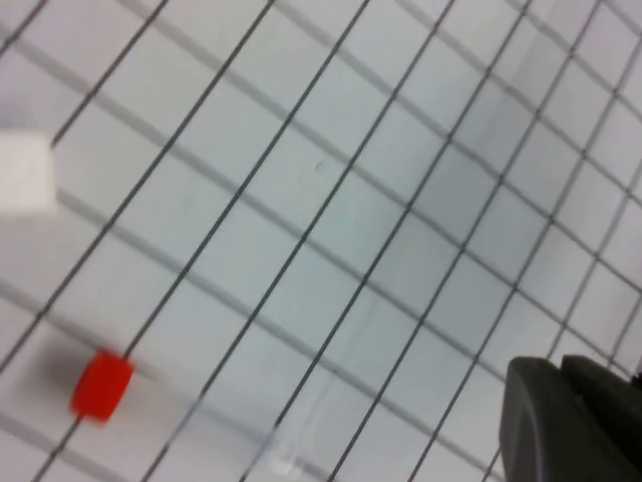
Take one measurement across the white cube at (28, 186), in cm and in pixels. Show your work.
Real span ≈ 3.8 cm
Edges: (28, 130), (28, 217)
Span in the image = 217 − 130 = 87 px
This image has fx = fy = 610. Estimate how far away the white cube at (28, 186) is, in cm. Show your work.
Depth = focal length × real span ÷ span in the image = 610 × 3.8 ÷ 87 = 26.6 cm
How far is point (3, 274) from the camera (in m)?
0.281
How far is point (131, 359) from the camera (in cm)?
29.5
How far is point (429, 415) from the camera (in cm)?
34.1
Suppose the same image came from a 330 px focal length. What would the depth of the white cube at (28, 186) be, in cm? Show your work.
Depth = focal length × real span ÷ span in the image = 330 × 3.8 ÷ 87 = 14.4 cm
